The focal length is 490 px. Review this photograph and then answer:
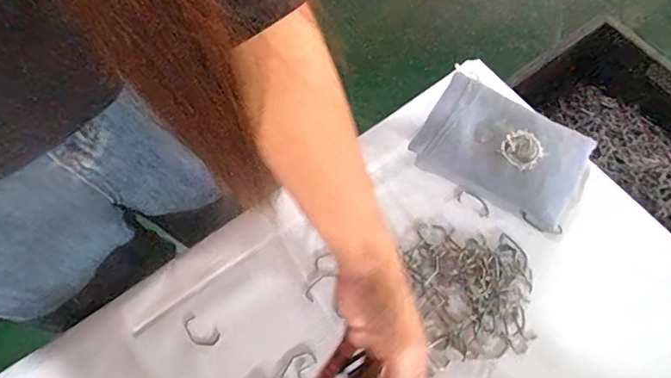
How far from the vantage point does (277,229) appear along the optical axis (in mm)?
484

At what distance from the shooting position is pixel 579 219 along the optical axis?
484mm

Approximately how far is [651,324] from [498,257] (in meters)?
0.151

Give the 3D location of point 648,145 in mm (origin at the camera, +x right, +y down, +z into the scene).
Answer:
(392, -55, 601)

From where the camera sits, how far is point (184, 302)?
0.461m

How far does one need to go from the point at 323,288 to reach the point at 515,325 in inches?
7.08

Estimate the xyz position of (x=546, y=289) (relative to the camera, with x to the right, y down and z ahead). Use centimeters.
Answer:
(20.1, 9.6, 46.2)

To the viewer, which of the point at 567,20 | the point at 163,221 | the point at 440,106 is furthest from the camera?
the point at 567,20

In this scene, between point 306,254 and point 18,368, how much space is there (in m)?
0.257

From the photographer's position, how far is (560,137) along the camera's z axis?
48.5 centimetres

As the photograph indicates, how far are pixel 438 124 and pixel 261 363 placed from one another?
0.286 metres

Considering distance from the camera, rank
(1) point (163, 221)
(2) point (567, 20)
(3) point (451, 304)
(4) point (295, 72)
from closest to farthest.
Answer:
(4) point (295, 72) → (3) point (451, 304) → (1) point (163, 221) → (2) point (567, 20)

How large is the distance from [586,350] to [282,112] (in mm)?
353

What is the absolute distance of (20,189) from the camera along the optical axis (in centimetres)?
34.6

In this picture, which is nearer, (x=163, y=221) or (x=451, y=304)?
(x=451, y=304)

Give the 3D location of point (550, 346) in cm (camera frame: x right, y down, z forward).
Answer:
(19.5, 14.3, 44.1)

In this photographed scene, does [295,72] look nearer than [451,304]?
Yes

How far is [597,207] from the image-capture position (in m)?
0.496

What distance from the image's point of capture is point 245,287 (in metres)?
0.467

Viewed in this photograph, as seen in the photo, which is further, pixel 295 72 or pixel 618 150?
pixel 618 150

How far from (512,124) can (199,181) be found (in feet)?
1.036

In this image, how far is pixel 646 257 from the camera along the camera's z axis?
47.2 cm

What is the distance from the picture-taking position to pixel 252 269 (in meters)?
0.474
